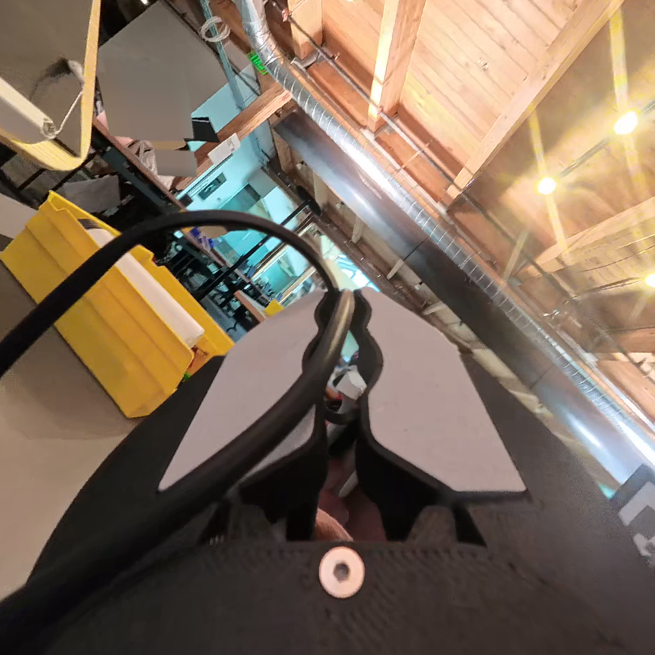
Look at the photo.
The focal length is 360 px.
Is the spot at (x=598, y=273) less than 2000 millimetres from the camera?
no

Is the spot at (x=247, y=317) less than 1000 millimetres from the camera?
no

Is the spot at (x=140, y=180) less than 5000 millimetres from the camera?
yes

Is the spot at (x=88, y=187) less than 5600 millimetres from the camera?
yes

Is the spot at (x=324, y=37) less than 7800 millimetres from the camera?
yes

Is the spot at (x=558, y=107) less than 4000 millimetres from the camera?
yes

